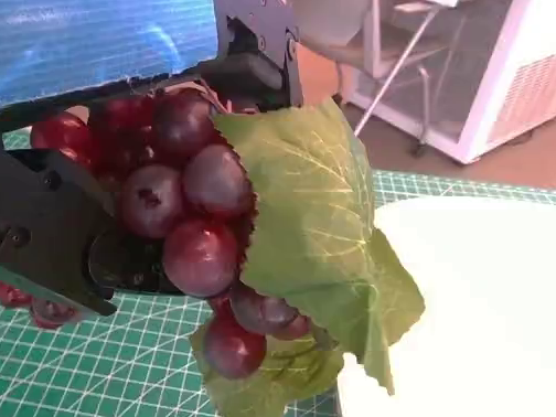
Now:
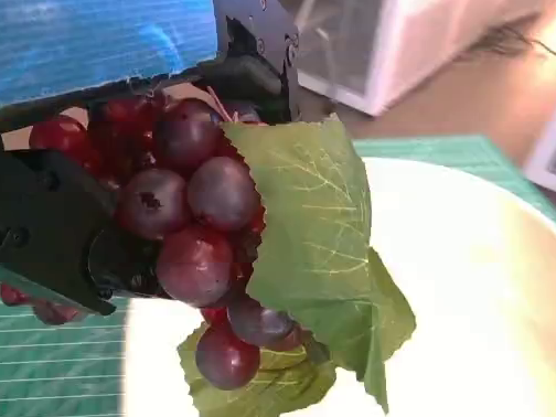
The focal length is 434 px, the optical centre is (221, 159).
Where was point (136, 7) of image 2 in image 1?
moved
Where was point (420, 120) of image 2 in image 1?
[517, 176]
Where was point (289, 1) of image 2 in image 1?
[394, 36]
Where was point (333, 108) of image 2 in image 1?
[420, 149]
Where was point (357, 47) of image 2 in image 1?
[458, 91]
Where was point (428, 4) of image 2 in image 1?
[544, 55]
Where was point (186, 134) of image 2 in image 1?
moved
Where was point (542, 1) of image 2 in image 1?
out of view
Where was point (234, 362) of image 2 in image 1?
moved
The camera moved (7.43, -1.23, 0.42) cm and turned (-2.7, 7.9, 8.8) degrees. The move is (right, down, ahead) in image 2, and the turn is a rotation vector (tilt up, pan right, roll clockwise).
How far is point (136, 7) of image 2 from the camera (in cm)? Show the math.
In image 1: it moved, so can't triangulate
Depth by eye ~ 6.8 cm
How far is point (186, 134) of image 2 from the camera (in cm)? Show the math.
In image 1: it moved, so can't triangulate
Depth by eye ~ 10.5 cm
